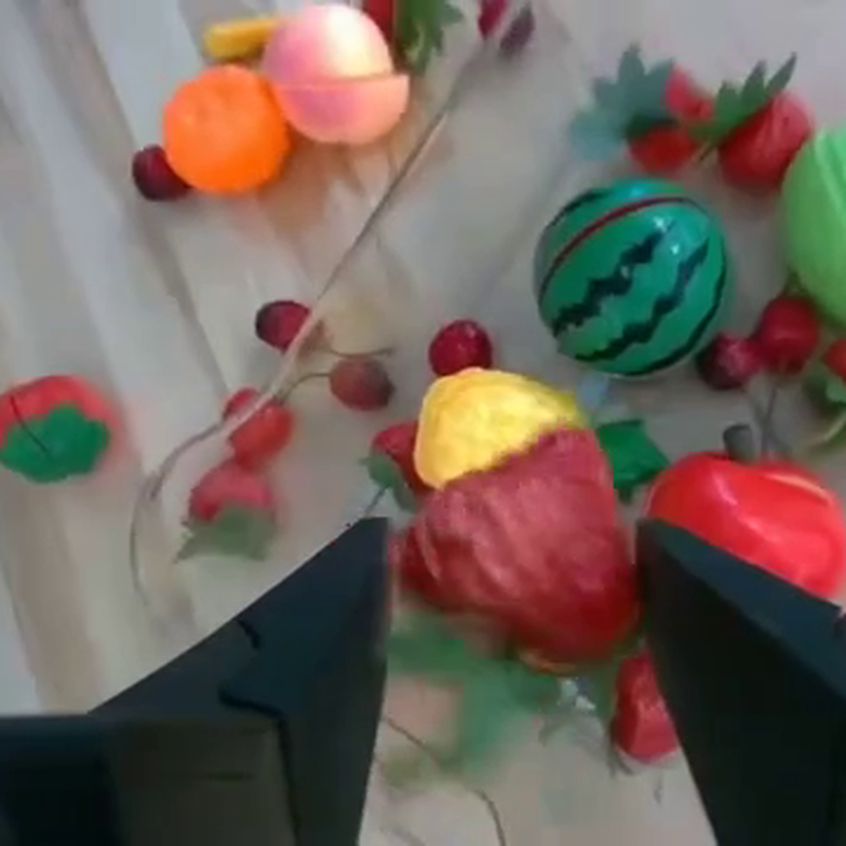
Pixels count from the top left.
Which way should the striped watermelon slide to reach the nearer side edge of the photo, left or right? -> right
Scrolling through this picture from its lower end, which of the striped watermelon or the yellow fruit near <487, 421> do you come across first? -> the yellow fruit
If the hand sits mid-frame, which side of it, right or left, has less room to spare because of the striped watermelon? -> right
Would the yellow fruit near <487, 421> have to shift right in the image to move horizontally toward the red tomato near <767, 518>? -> yes
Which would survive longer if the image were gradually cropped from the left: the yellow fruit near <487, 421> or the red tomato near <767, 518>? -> the red tomato
